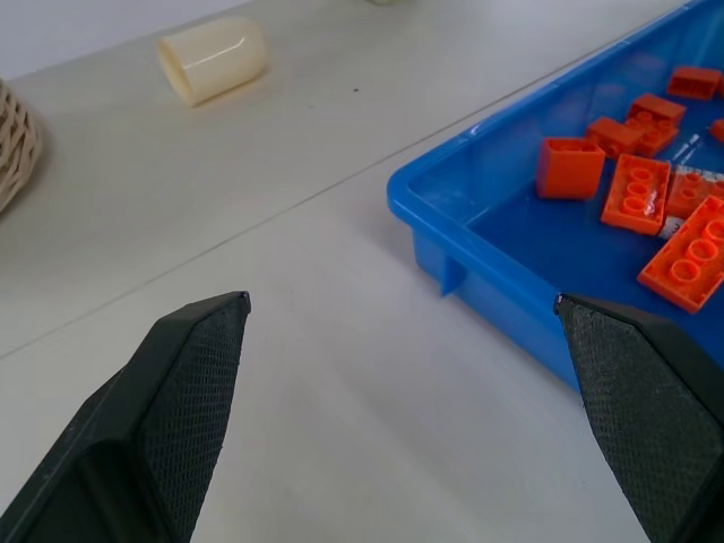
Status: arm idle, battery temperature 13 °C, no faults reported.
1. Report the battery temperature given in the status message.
13 °C
2. Order the point at <170, 276> and the point at <54, 165> by distance to the camera: which is closest?
the point at <170, 276>
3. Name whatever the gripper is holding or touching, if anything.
Nothing
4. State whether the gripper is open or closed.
The gripper is open.
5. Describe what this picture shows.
A gripper's two dark jaws reach over a white surface with a blue plastic tray of orange toy bricks, a cream cylinder lying on its side and part of a woven object at the left edge.
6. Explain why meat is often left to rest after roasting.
Resting helps the meat hold on to its juices when it is cut.
